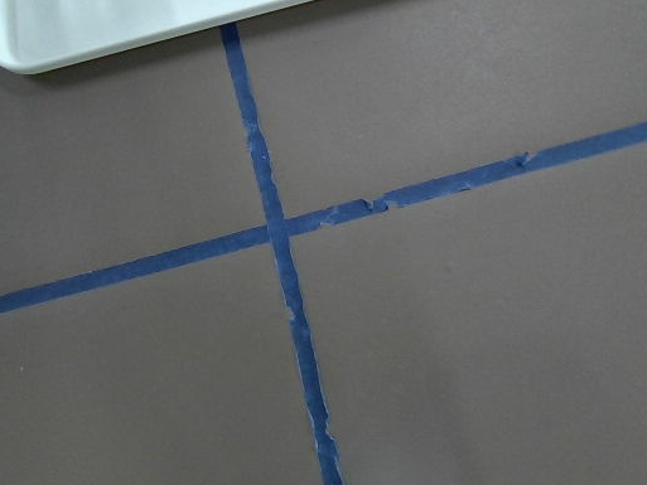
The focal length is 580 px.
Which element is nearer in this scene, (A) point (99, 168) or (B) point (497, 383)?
(B) point (497, 383)

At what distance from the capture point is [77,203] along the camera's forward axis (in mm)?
328

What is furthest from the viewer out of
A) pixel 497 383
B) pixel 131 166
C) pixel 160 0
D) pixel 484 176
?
pixel 160 0

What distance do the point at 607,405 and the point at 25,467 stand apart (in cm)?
28.7

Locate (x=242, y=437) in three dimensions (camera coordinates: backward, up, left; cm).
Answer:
(-28.7, -9.6, 4.0)

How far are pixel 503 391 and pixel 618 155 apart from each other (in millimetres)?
131

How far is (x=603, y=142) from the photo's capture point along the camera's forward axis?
0.980ft

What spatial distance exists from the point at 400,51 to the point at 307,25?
0.06 metres

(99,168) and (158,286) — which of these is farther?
(99,168)

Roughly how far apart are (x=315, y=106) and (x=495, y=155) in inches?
3.91

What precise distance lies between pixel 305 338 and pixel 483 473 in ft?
0.34

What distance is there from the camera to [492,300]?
0.943ft

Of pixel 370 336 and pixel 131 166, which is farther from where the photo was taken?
pixel 131 166

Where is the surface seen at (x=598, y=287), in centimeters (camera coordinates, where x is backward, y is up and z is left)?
(-28.3, -2.2, -13.1)

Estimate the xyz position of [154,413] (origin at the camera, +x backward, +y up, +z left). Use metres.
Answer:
(-0.295, -0.088, 0.086)

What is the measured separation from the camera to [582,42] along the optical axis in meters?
0.31

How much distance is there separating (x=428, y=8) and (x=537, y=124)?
0.09m

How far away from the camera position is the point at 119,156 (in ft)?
1.09

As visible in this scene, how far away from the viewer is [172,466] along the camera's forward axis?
28.8cm

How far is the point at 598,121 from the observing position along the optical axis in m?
0.30

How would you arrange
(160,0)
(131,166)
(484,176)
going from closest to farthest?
(484,176) < (131,166) < (160,0)

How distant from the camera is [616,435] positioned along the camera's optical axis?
0.27 m

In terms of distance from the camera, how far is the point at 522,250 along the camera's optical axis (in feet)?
0.96
